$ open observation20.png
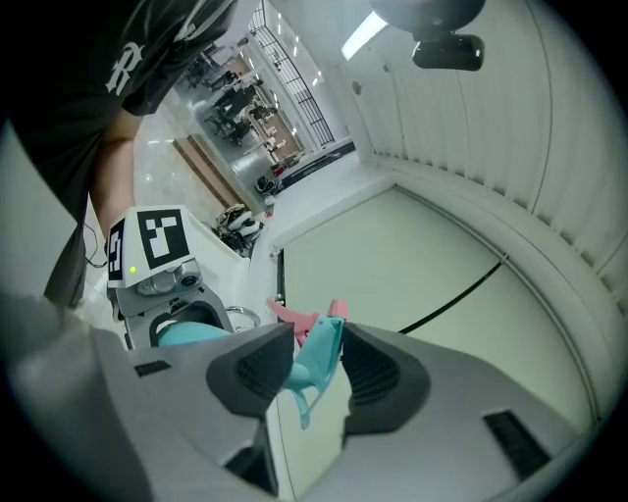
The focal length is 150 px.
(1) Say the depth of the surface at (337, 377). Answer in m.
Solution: 0.90
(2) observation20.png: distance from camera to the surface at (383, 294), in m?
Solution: 1.20
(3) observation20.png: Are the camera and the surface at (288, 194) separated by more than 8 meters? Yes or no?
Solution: No.
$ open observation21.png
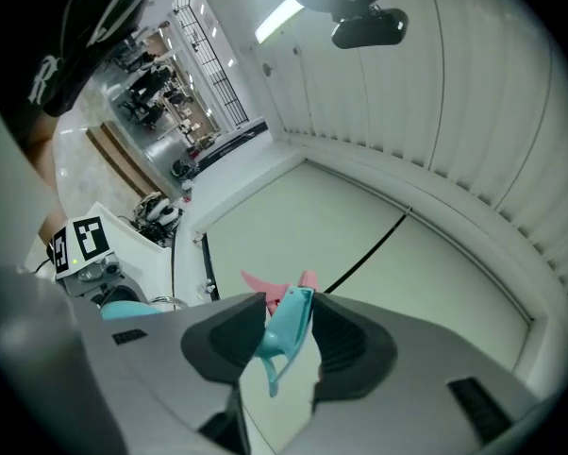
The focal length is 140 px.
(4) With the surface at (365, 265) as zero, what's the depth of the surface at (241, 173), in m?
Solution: 1.41
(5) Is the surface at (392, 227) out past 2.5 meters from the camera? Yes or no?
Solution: No.
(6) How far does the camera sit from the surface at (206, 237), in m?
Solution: 2.09
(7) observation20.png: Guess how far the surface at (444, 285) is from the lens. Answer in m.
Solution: 0.99
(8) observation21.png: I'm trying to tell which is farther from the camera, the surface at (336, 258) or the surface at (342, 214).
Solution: surface at (342, 214)
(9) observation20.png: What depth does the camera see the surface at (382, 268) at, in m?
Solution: 1.38
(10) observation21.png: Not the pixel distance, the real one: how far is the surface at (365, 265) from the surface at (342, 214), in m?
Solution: 0.60
